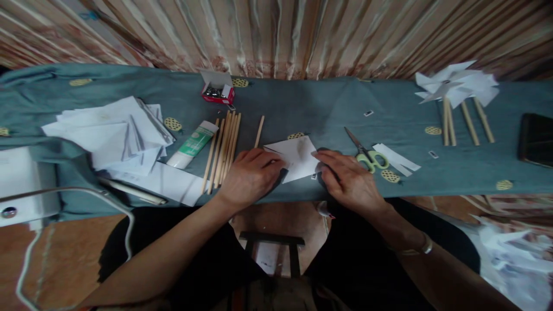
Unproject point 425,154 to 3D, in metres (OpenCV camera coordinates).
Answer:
(0.331, -0.013, 0.299)

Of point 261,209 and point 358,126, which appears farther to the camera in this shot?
point 261,209

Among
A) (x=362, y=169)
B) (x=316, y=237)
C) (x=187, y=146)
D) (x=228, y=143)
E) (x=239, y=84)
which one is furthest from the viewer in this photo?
(x=316, y=237)

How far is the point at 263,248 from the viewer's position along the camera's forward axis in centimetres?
63.6

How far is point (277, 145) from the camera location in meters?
0.27

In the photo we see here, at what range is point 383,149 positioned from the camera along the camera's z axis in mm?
290

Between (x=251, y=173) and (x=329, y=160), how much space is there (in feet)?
0.43

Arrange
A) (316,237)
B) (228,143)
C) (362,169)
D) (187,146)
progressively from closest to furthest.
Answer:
(362,169) < (187,146) < (228,143) < (316,237)

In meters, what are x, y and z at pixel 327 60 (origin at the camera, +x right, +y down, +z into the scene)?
(0.208, -0.489, 0.522)

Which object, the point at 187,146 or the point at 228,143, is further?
the point at 228,143

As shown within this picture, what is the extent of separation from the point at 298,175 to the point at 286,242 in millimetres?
606

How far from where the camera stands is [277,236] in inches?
25.33

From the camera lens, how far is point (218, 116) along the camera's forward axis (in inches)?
10.99

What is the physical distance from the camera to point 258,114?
11.12 inches

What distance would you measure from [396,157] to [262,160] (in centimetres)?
28.4

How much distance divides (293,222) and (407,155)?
57.3cm

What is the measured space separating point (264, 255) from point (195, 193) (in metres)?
0.64

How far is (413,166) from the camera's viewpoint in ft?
0.94

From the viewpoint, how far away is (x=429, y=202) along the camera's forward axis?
76.9 cm

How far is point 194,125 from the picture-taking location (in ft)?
0.90

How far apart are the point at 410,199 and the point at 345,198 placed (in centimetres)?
90.1

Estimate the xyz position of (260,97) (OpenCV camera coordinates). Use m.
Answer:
(-0.025, -0.172, 0.291)

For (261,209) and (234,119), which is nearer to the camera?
(234,119)
